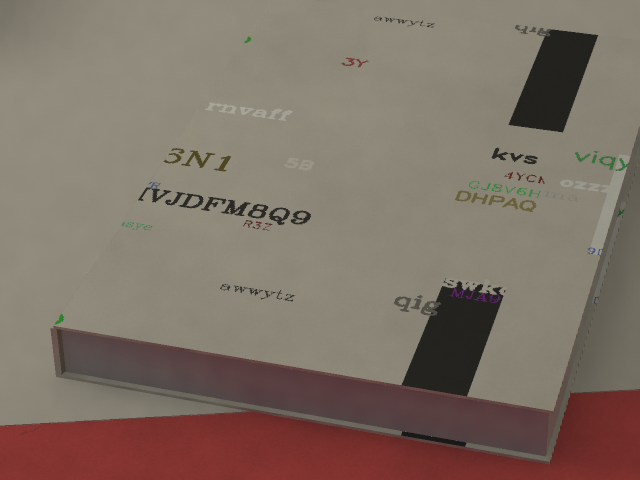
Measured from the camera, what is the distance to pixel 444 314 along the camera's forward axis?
57.6 centimetres

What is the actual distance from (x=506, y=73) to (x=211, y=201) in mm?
132

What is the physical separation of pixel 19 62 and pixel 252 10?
0.098 m

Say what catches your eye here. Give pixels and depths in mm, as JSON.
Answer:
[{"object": "book", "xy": [376, 230], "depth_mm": 613}]

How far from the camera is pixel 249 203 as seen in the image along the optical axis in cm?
62.7

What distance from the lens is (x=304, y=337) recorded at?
1.862 ft

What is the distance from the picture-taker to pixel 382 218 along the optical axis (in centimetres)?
61.9

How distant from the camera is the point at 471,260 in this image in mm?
599

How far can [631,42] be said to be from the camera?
28.10 inches

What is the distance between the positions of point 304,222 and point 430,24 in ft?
0.463

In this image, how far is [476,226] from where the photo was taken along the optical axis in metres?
0.615

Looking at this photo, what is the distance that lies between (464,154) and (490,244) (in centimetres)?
5.4

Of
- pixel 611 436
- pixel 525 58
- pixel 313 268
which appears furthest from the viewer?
pixel 525 58

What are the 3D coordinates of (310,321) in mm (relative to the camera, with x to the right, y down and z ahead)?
(-3, 24, 574)

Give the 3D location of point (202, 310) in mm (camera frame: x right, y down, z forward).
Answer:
(-35, 21, 579)

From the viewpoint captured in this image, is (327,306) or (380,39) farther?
(380,39)

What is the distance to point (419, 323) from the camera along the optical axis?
1.878 feet

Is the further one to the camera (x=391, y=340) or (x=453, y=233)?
(x=453, y=233)
